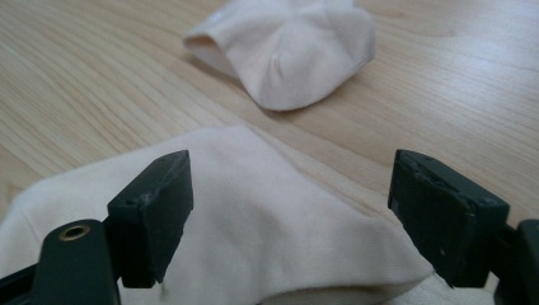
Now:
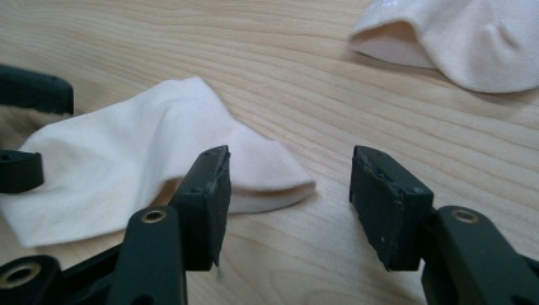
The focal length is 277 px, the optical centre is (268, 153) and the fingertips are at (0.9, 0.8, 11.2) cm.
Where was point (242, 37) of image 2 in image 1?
[113, 20]
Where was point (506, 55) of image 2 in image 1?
[275, 80]
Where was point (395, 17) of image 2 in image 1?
[204, 32]
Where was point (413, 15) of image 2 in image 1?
[215, 34]
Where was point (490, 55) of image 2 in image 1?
[267, 78]
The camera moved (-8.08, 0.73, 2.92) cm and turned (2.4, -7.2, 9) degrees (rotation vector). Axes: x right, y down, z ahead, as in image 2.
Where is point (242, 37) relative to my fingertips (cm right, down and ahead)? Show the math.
Match in image 1: (113, 20)
Lens distortion: small
With the camera's turn undone = (113, 20) rotated by (-2.4, 7.2, -9) degrees = (142, 63)
Parallax in x = 142 - 242 = -100 px
Pixels from centre = 142 - 268 = -126 px
Depth = (focal length * move right - pixels from centre * move ahead) / parallax = (277 * (-8.08) - (-126) * 2.92) / (-100) = (-2238.16 - (-367.92)) / (-100) = -1870.24 / (-100) = 18.7 cm
Right of the camera = (x - centre x) * depth / focal length = (242 - 268) * 18.7 / 277 = -1.8 cm
Down from the camera = (y - centre y) * depth / focal length = (37 - 153) * 18.7 / 277 = -7.8 cm
From the fingertips = (right, down, depth) - fingertips = (-1.8, -7.8, 18.7) - (0.9, 0.8, 11.2) = (-2.7, -8.6, 7.5) cm
If I closed now, would that point be between the fingertips? no
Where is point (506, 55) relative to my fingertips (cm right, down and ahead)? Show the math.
Match in image 1: (275, 80)
Lens distortion: small
With the camera's turn undone = (275, 80) rotated by (-2.4, 7.2, -9) degrees = (299, 89)
Parallax in x = 299 - 506 = -207 px
Pixels from centre = 299 - 268 = 31 px
Depth = (focal length * move right - pixels from centre * move ahead) / parallax = (277 * (-8.08) - 31 * 2.92) / (-207) = (-2238.16 - 90.52) / (-207) = -2328.68 / (-207) = 11.2 cm
Right of the camera = (x - centre x) * depth / focal length = (506 - 268) * 11.2 / 277 = 9.6 cm
Down from the camera = (y - centre y) * depth / focal length = (55 - 153) * 11.2 / 277 = -4.0 cm
From the fingertips = (right, down, depth) - fingertips = (9.6, -4.0, 11.2) - (0.9, 0.8, 11.2) = (8.7, -4.8, 0.0) cm
If I closed now, would that point be between the fingertips? no
